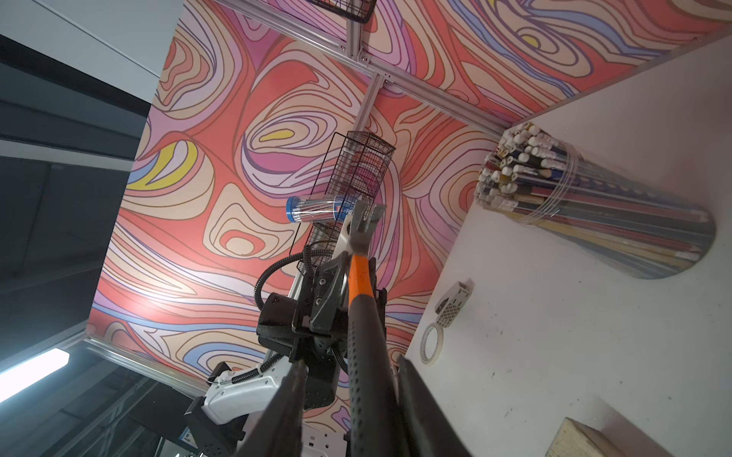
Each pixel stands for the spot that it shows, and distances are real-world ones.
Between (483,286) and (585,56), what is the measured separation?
41.0 cm

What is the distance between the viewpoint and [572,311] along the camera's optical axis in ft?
1.084

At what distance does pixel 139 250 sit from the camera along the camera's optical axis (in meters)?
0.710

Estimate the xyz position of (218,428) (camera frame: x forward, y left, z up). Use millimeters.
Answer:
(420, 221, -307)

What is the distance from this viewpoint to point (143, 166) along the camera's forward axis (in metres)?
0.685

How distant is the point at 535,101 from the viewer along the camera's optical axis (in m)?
0.571

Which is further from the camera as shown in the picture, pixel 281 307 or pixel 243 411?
pixel 243 411

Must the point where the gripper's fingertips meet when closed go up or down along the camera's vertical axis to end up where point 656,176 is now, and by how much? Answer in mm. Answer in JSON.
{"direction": "up", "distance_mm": 107}

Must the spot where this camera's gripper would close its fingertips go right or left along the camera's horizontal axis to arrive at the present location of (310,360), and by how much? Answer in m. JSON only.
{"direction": "left", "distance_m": 0.061}

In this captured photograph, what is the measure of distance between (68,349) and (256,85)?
2.906 ft

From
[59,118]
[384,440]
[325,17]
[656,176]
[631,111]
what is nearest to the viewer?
[384,440]

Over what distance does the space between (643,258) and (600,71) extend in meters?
0.356

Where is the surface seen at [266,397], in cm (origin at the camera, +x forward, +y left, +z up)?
(39.1, 13.3, -24.1)

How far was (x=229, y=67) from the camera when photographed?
66.5cm

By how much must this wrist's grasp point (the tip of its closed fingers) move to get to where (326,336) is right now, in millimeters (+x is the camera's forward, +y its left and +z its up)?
(217, 34, -73)

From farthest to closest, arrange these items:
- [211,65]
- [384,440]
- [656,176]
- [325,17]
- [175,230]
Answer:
[175,230], [211,65], [325,17], [656,176], [384,440]

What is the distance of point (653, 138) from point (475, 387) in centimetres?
41.5

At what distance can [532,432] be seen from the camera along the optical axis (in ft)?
1.055

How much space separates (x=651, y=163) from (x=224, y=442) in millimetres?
705

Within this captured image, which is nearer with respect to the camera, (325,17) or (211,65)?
(325,17)

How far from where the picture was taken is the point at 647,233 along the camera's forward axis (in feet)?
0.776

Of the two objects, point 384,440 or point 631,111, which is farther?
point 631,111

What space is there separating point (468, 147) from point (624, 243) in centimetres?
53.3

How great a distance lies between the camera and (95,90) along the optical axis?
151.3cm

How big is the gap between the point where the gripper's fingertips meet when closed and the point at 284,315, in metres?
0.267

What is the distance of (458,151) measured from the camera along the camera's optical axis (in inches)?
28.56

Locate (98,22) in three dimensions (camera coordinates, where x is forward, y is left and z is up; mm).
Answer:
(1216, 1216, 916)
